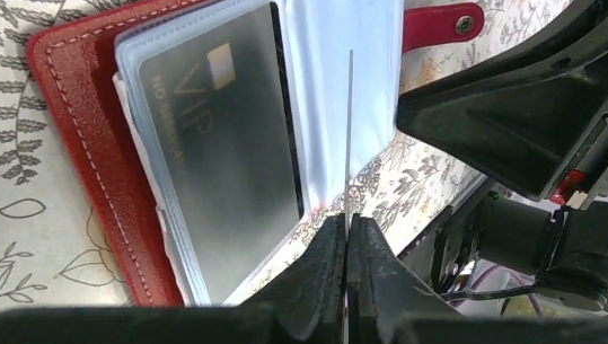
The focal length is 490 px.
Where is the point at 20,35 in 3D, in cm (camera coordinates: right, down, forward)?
(-5.8, -2.8, 10.5)

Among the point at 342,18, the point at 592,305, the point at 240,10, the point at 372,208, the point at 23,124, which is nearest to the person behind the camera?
the point at 23,124

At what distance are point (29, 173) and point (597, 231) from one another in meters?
0.395

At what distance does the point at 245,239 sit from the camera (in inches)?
6.70

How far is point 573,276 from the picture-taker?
0.371 m

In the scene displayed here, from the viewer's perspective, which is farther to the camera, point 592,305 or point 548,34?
point 592,305

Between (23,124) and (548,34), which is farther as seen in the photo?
(548,34)

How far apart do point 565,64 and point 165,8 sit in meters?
0.171

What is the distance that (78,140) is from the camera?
119mm

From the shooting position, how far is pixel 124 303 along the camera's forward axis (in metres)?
0.146

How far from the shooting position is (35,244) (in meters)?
0.120

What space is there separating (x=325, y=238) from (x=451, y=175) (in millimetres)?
277

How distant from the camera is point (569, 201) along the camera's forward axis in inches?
8.56

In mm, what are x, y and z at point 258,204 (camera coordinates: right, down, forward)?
(-15, 11, 173)

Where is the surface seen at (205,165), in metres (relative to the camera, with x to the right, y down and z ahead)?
(-0.028, -0.002, 0.146)

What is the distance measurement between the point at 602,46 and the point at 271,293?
7.33 inches

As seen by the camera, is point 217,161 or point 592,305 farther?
point 592,305

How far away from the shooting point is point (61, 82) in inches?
4.39

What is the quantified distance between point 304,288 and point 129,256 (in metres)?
0.072

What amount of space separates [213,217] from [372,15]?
10.5 centimetres

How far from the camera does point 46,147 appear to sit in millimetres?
116

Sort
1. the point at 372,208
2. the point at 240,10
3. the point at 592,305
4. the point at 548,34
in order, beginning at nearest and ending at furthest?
the point at 240,10
the point at 548,34
the point at 372,208
the point at 592,305

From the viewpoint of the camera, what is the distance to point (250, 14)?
145 millimetres
